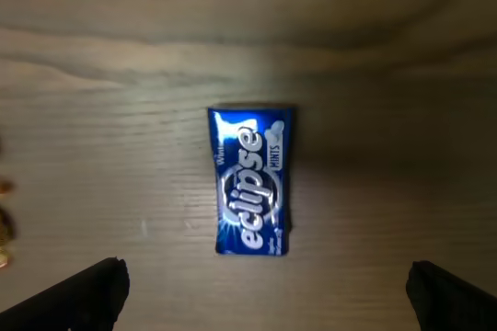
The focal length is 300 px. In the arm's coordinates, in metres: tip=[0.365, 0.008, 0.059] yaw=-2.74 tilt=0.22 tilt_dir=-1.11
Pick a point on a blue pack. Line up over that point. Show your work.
Blue pack: at (248, 128)
Going straight down, the gripper lands at: (274, 202)
Error right in the picture: about -0.013 m
Error up in the picture: about 0.036 m
Picture right, in the arm's axes = (cos(yaw), sin(yaw)) = (cos(-2.74), sin(-2.74)) = (-0.920, -0.391)
Picture up, in the arm's axes = (-sin(yaw), cos(yaw)) = (0.391, -0.920)
Move = error right * picture right + error up * picture up = -0.013 * (-0.920, -0.391) + 0.036 * (0.391, -0.920) = (0.026, -0.028) m
Target = tip + move = (0.365, 0.008) + (0.026, -0.028) = (0.391, -0.020) m
Length of the move = sqrt(0.026^2 + (-0.028)^2) = 0.038 m
Lined up already (within 0.02 m)? 0.038 >= 0.02, so no
